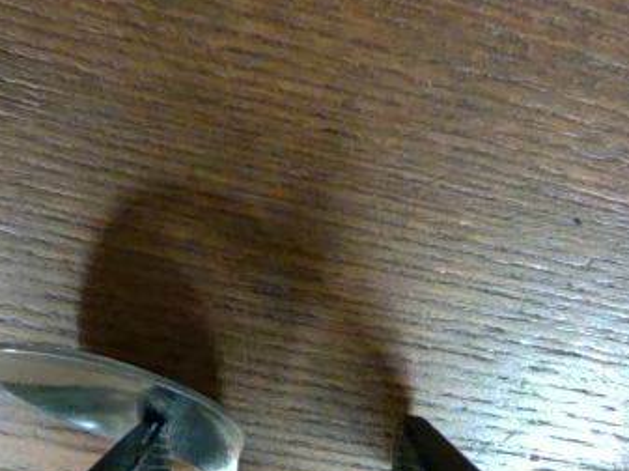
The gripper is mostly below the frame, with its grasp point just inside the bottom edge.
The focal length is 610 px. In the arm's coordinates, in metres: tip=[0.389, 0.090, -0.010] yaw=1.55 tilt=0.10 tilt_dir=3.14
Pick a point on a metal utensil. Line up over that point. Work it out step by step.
Metal utensil: at (94, 391)
Where the gripper would land: (280, 441)
Gap right in the picture ≈ -0.028 m
Gap up in the picture ≈ 0.010 m
Picture right, in the arm's axes = (cos(yaw), sin(yaw)) = (cos(1.55), sin(1.55)) = (0.021, 1.000)
Picture up, in the arm's axes = (-sin(yaw), cos(yaw)) = (-1.000, 0.021)
Move = gap right · picture right + gap up · picture up = -0.028 · (0.021, 1.000) + 0.010 · (-1.000, 0.021) = (-0.011, -0.028) m
New position = tip + move = (0.389, 0.090) + (-0.011, -0.028) = (0.378, 0.062) m
Distance to move = √((-0.011)² + (-0.028)²) = 0.030 m
Lined up before the move (within 0.02 m)? 0.030 ≥ 0.02, so no
